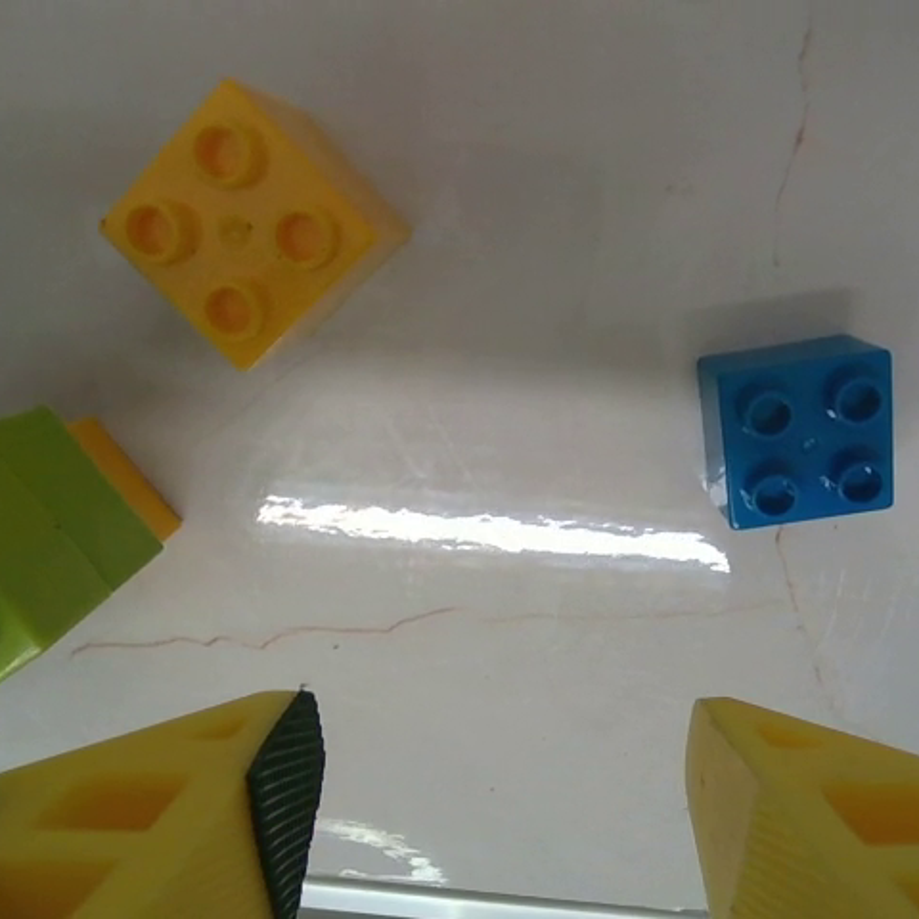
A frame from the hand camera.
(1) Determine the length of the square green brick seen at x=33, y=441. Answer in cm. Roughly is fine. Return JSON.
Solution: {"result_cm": 4}
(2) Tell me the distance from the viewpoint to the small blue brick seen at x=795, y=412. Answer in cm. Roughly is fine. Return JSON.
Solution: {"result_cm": 14}
